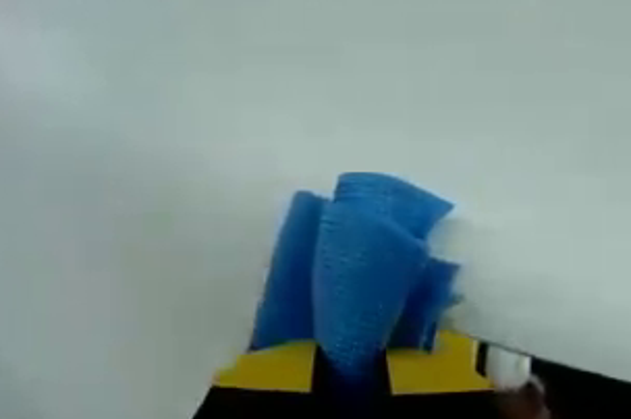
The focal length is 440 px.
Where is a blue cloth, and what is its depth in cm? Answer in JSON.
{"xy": [355, 285], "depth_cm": 10.0}
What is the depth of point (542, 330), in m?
0.121
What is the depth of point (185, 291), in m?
0.160
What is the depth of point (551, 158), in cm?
13.5
